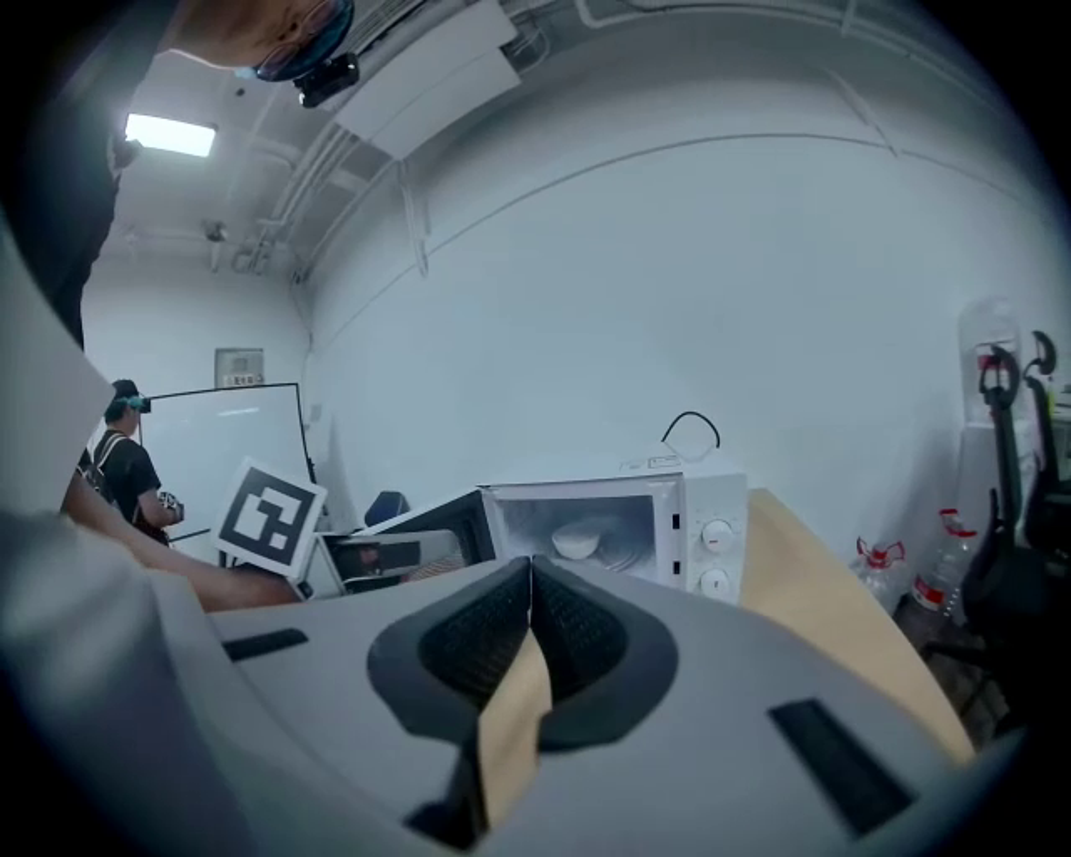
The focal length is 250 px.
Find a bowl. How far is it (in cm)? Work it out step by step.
Position in the image: (576, 541)
Endpoints: (553, 543), (600, 538)
Size in the image = √((600 − 553)² + (543 − 538)²) = 47 px
Real size ≈ 9.1 cm
Distance from the camera = focal length × real size / size in the image = 250 × 9.1 / 47 = 48.4 cm
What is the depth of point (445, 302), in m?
1.098
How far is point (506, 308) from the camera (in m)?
0.974
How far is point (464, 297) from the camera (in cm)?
105.1
